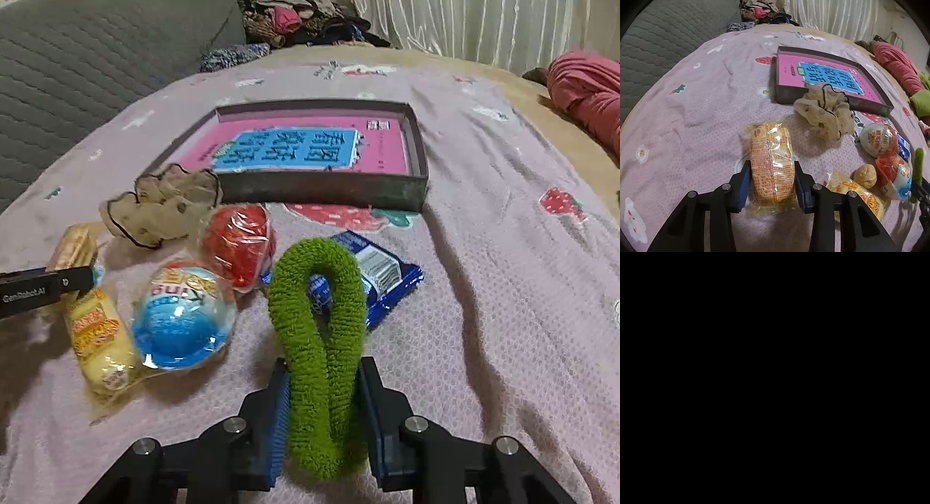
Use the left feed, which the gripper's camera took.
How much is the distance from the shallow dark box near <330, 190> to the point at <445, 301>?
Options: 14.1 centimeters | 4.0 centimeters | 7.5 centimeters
14.1 centimeters
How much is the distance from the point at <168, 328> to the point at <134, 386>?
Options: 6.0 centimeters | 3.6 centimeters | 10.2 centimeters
6.0 centimeters
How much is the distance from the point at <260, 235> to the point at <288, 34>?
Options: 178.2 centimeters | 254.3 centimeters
178.2 centimeters
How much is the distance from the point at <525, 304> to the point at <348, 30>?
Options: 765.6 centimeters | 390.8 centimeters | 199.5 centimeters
199.5 centimeters
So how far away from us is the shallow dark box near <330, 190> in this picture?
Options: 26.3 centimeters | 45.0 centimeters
26.3 centimeters
